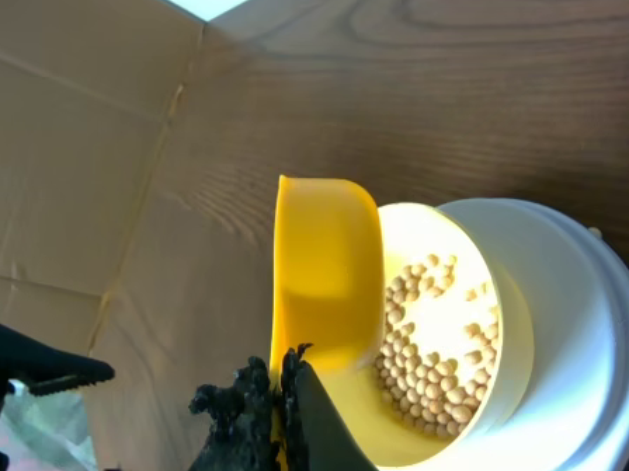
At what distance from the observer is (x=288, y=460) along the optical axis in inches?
2.50

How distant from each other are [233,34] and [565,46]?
586mm

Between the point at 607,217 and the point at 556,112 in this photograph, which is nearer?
the point at 607,217

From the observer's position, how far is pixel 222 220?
57.8 cm

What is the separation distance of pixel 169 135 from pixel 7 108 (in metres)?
0.288

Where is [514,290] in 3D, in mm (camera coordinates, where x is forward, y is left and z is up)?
(199, -82, -23)

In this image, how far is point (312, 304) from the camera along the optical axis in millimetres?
118

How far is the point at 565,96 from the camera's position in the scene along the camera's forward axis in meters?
0.270

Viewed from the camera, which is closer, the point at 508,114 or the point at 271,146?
the point at 508,114

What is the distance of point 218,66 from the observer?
0.764m

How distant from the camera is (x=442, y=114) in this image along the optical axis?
33.6cm

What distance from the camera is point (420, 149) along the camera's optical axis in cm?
34.4

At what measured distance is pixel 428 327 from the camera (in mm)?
244

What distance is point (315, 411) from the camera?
2.82 inches

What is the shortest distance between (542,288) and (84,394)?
35.95 inches

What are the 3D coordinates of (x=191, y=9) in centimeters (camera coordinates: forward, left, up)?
(86.4, 24.0, 44.2)

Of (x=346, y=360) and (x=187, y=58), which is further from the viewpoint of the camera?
(x=187, y=58)

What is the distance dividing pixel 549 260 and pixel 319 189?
127mm

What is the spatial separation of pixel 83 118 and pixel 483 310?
0.825 meters

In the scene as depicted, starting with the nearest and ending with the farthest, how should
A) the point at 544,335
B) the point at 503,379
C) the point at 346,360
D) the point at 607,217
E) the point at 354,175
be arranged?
the point at 346,360
the point at 503,379
the point at 544,335
the point at 607,217
the point at 354,175

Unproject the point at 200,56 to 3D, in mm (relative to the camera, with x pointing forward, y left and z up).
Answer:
(870, 224, 350)

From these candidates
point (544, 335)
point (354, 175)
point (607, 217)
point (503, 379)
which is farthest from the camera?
point (354, 175)

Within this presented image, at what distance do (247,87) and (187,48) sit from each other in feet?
1.150
